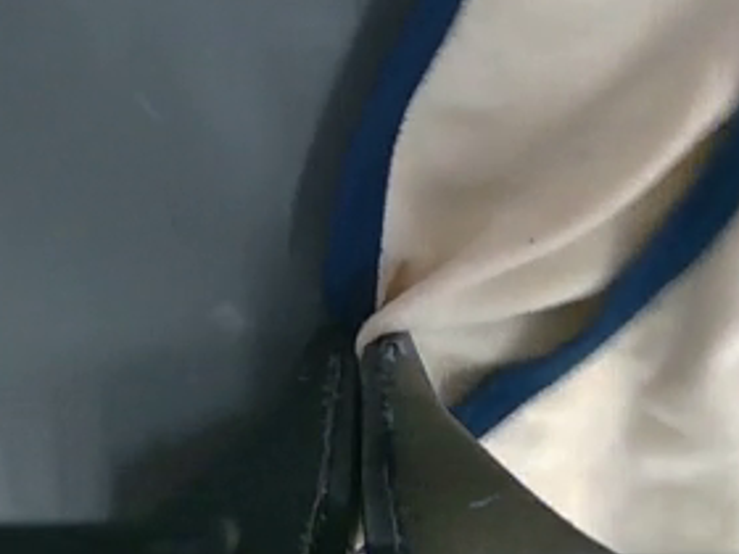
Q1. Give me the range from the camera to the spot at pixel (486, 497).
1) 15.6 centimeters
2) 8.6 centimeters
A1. 2

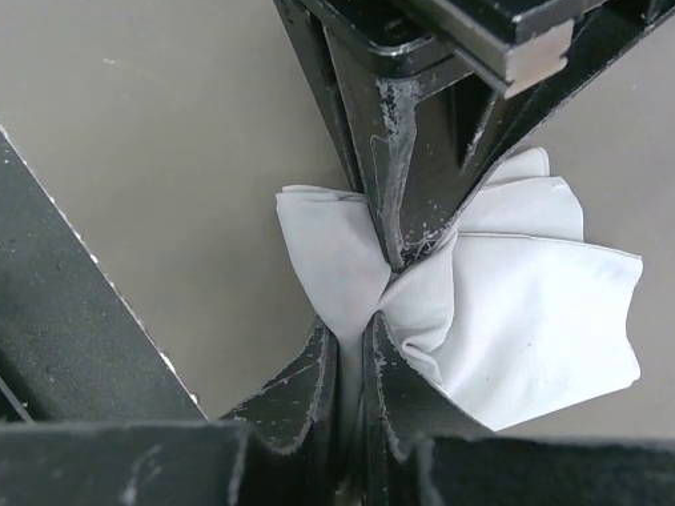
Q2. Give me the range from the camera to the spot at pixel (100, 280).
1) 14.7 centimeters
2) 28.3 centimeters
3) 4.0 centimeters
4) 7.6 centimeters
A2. 1

